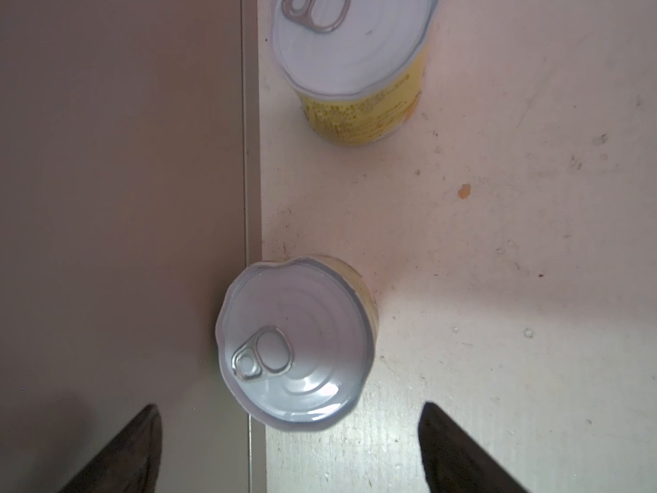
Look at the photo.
Operator: How far back from the lens is the spot at (331, 362)?
Robot: In camera coordinates, the spot at (331, 362) has a depth of 13.4 centimeters.
Operator: Checking: how far is the spot at (610, 483) from my camera right now?
Robot: The depth of the spot at (610, 483) is 17.0 centimeters.
Operator: Please report the distance between the lens and the spot at (298, 442).
Robot: The image puts the spot at (298, 442) at a depth of 19.8 centimeters.
Operator: How much distance separates the camera from the spot at (356, 213)?
Robot: The spot at (356, 213) lies at roughly 19.4 centimeters from the camera.
Operator: For this image, determine the depth of the spot at (350, 113).
Robot: The depth of the spot at (350, 113) is 14.9 centimeters.
Operator: Work out how far the spot at (502, 246) is from the camera's viewpoint.
Robot: The spot at (502, 246) sits 18.0 centimeters from the camera.
